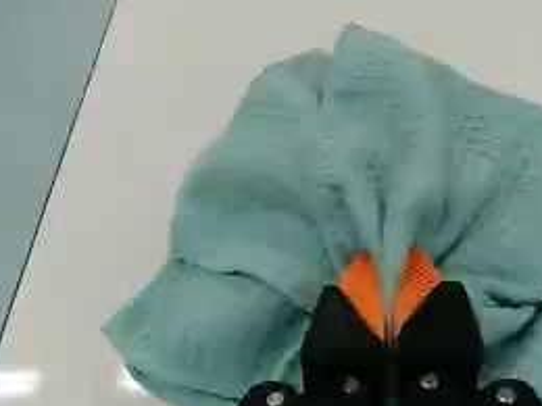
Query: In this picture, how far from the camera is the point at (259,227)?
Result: It's about 20.7 centimetres away.
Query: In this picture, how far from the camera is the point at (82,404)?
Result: It's about 23.1 centimetres away.
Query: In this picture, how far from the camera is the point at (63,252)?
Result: It's about 27.9 centimetres away.
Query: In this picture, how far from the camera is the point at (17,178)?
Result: It's about 153.8 centimetres away.
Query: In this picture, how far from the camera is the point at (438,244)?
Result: It's about 18.3 centimetres away.
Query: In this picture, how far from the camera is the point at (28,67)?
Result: It's about 179.0 centimetres away.
